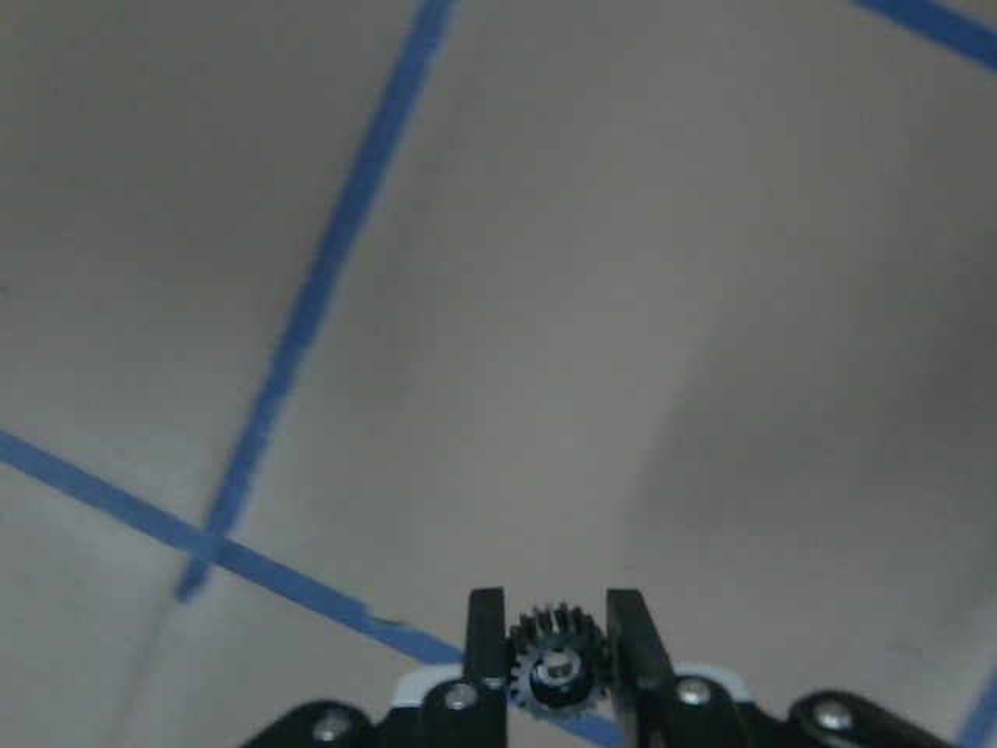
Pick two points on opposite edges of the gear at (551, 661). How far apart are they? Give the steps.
Physical size: about 1.7 cm
Opposite edges: (516, 661), (606, 661)
Size in pixels = 606 - 516 = 90 px
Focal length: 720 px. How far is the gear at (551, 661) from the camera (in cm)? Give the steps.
Depth = focal length * physical size / size in pixels = 720 * 1.7 / 90 = 13.6 cm
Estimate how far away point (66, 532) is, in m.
0.240
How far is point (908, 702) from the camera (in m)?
0.231
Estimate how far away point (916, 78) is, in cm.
20.7
